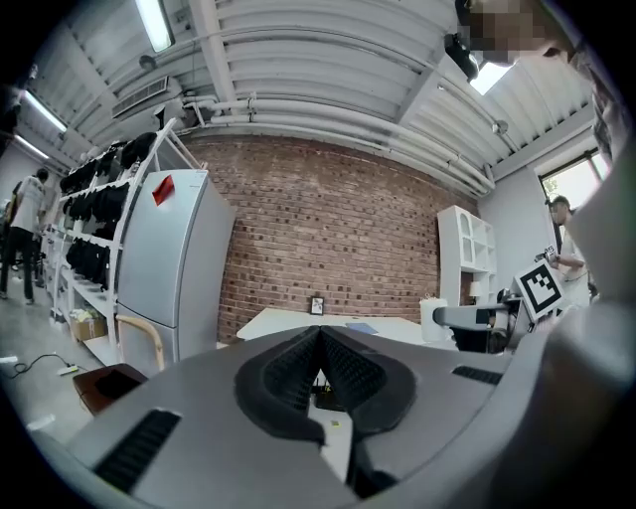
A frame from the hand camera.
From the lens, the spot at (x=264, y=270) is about 1.21m away.
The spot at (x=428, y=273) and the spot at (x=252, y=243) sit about 1.79m from each other.
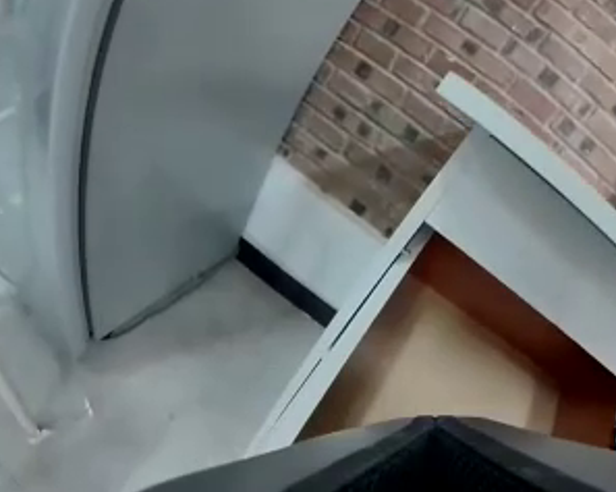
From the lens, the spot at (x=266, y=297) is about 0.97m away.
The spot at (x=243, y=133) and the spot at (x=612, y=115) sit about 0.80m from each other.
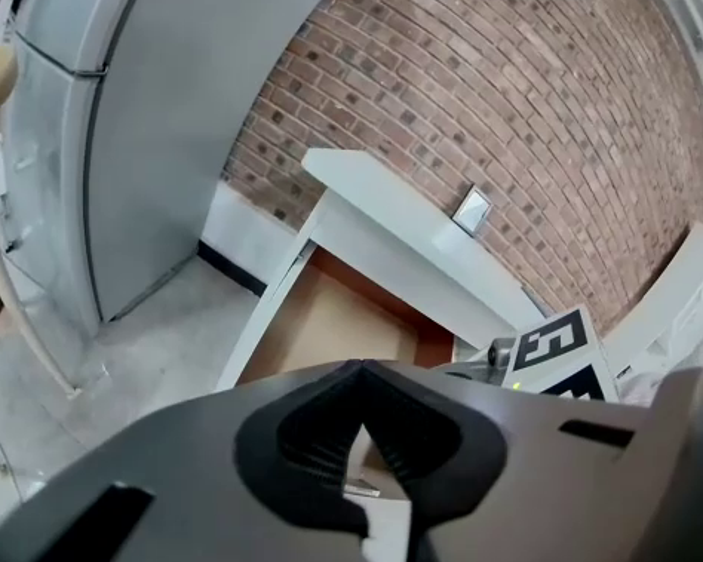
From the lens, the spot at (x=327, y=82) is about 0.54m away.
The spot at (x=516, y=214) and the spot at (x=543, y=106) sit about 0.40m from each other.
